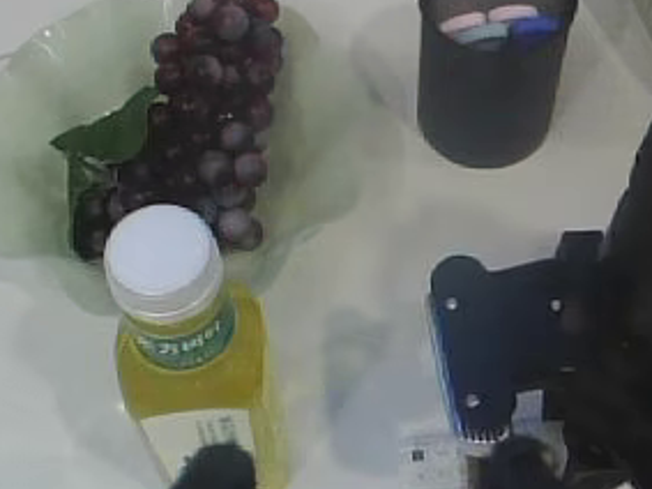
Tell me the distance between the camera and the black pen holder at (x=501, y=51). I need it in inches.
22.3 in
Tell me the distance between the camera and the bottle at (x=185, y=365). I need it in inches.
17.1 in
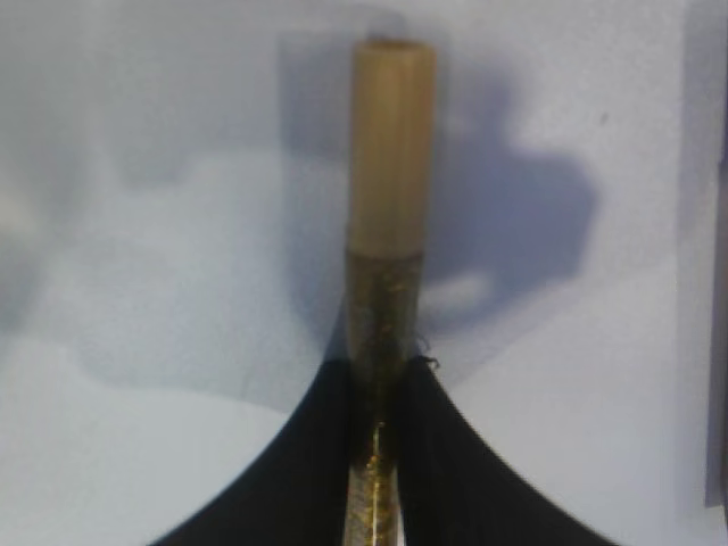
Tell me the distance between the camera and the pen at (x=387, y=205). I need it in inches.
3.7 in
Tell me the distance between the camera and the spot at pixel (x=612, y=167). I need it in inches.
4.0 in
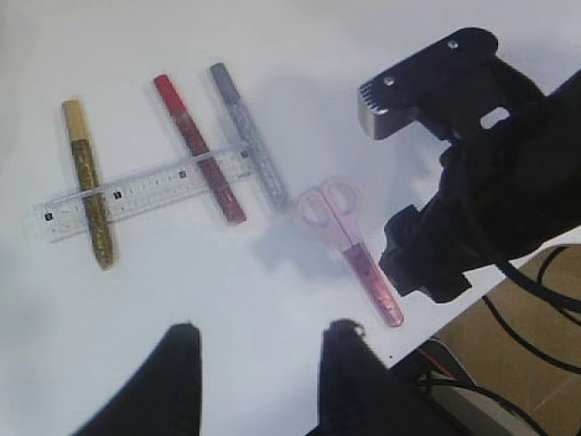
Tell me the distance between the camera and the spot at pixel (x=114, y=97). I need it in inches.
18.2 in
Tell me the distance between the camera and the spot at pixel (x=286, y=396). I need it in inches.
17.6 in
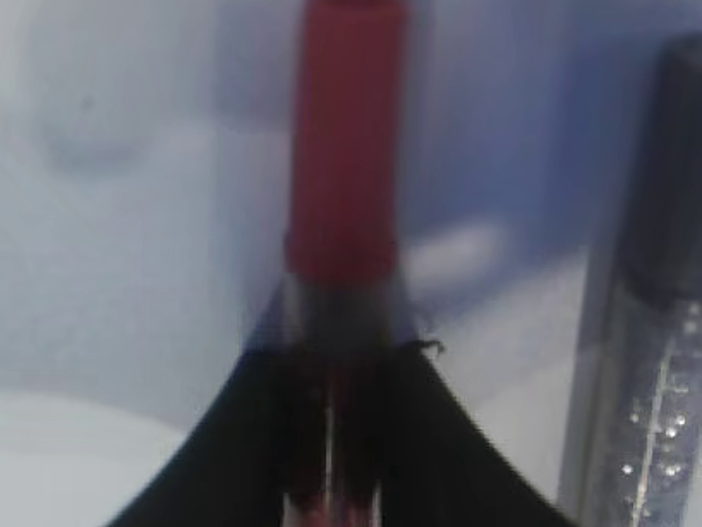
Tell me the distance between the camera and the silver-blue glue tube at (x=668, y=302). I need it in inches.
4.3 in
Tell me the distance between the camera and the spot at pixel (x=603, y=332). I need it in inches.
4.8 in
